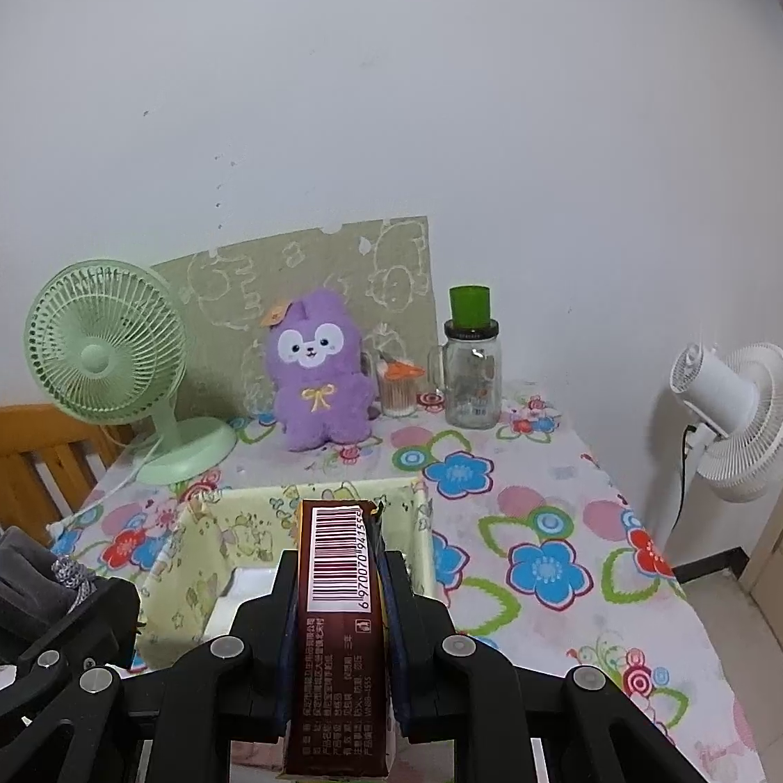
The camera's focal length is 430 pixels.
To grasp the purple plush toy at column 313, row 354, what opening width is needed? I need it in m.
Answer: 0.12 meters
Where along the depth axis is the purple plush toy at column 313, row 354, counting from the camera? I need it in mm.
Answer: 557 millimeters
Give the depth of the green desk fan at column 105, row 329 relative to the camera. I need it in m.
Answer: 0.42 meters
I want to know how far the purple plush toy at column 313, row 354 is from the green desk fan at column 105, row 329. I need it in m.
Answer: 0.27 meters
